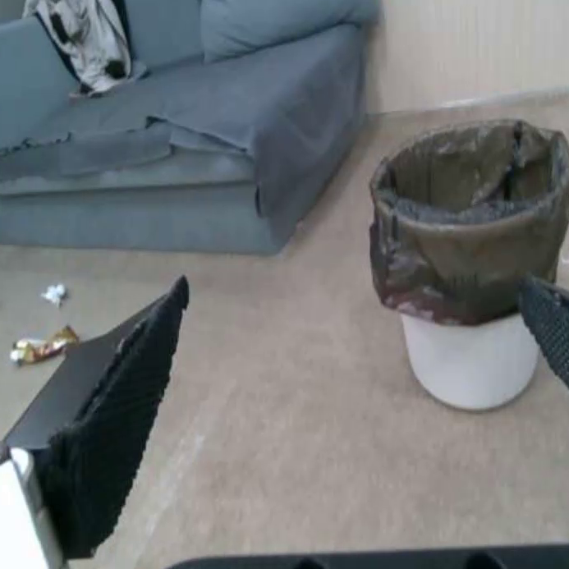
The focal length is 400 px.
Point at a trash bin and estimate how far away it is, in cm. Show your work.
Position in the image: (438, 259)
Edge pixels: (371, 262), (556, 265)
Apparent size = √((556 − 371)² + (265 − 262)²) = 185 px
Physical size ≈ 22.2 cm
Distance from the camera = focal length × physical size ÷ apparent size = 400 × 22.2 ÷ 185 = 48.0 cm
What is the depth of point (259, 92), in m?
0.994
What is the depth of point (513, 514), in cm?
46.9
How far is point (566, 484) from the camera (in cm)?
47.7
